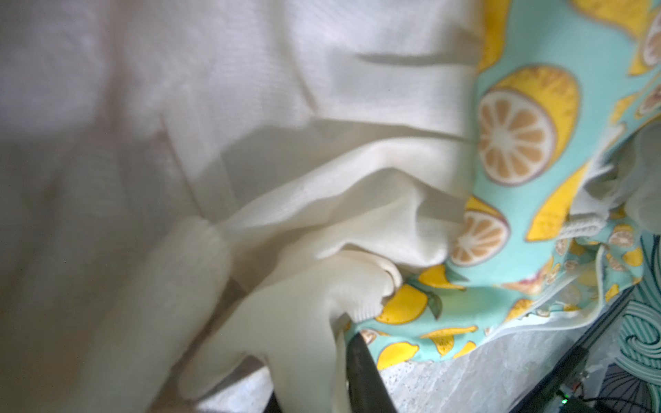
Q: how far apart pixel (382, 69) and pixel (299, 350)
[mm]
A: 70
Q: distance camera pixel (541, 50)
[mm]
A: 47
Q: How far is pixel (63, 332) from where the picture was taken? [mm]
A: 56
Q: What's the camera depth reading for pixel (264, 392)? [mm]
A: 96
